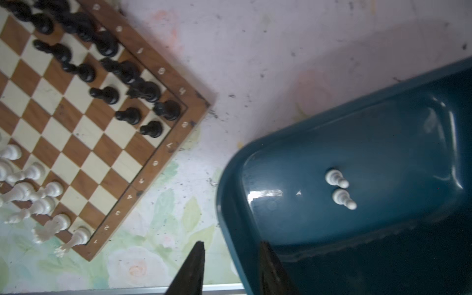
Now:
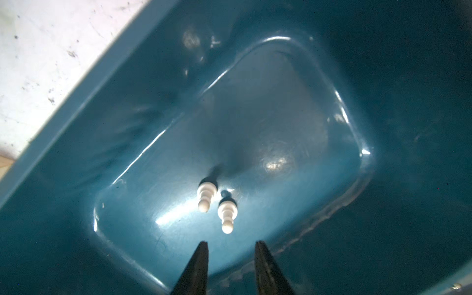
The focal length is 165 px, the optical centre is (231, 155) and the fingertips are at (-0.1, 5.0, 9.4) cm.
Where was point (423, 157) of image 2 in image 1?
out of view
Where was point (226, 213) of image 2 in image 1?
[343, 197]
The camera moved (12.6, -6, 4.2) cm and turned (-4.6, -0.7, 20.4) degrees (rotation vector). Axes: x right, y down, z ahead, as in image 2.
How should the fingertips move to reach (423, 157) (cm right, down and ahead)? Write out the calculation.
Match in image 1: out of view, so can't triangulate
Depth ≈ 9.4 cm
Right of the camera = (x - centre x) × depth / focal length = (423 - 231) × 9.4 / 165 = 10.9 cm
Down from the camera = (y - centre y) × depth / focal length = (157 - 155) × 9.4 / 165 = 0.1 cm
Offset = (right, down, depth) - fingertips = (10.9, 0.1, 9.4) - (-0.1, 5.0, 9.4) = (11.0, -4.9, 0.0) cm
Between the fingers? no
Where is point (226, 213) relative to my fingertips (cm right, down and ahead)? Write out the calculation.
Match in image 1: (343, 197)
Lens distortion: small
With the camera's turn undone = (343, 197) rotated by (4.6, 0.7, -20.4) degrees = (350, 142)
Disparity in x = 350 - 226 = 124 px
Pixels from centre = 350 - 231 = 119 px
Depth = (focal length × move right - pixels from centre × move ahead) / disparity = (165 × 12.6 - 119 × 4.2) / 124 = (2079 - 499.8) / 124 = 1579.2 / 124 = 12.7 cm
Right of the camera ≈ -0.4 cm
Down from the camera ≈ 4.1 cm
Offset = (right, down, depth) - fingertips = (-0.4, 4.1, 12.7) - (-0.1, 5.0, 9.4) = (-0.3, -0.9, 3.3) cm
Between the fingers? no
